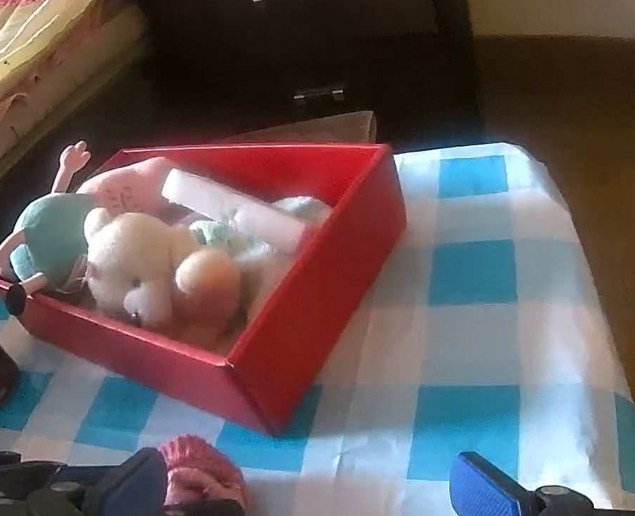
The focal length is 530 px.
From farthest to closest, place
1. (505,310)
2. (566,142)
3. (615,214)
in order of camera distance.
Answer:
(566,142), (615,214), (505,310)

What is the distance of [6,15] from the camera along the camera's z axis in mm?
750

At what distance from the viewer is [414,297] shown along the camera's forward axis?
1.066 ft

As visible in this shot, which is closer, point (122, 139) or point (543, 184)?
point (543, 184)

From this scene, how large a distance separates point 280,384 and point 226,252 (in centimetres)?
8.5

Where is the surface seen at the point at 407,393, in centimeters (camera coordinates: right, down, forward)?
(4.9, 7.2, 27.5)

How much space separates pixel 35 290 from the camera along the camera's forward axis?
1.107 ft

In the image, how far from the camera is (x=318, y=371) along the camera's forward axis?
0.30 m

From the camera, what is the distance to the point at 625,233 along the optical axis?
684 mm

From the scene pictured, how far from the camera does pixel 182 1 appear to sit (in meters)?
0.83

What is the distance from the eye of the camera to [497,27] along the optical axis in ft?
3.48

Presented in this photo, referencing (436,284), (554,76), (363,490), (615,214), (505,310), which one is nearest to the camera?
(363,490)

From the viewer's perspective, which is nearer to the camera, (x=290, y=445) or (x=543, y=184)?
(x=290, y=445)

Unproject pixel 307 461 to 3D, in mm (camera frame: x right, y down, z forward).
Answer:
(-5, 105, 260)

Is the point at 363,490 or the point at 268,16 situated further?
the point at 268,16

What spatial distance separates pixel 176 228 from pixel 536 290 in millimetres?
219

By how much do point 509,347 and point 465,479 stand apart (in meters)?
0.18

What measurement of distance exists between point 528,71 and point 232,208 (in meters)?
1.00

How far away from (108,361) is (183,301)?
0.282 ft

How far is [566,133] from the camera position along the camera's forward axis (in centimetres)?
90.7

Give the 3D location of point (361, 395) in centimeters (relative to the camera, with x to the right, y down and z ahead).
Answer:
(2.4, 7.5, 28.2)

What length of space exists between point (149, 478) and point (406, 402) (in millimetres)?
185

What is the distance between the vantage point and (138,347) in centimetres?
27.9
